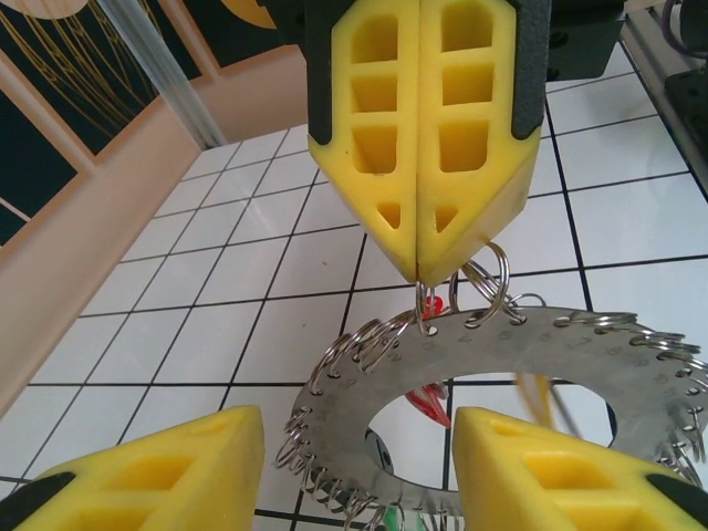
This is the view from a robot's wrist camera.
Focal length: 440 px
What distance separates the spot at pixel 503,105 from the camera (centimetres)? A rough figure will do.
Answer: 9 centimetres
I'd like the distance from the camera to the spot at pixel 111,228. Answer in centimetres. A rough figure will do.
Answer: 69 centimetres
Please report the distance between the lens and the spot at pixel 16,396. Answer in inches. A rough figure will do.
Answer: 20 inches
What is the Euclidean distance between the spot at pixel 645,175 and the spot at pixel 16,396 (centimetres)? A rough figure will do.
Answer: 71 centimetres
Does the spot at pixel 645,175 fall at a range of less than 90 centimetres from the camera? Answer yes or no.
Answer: yes
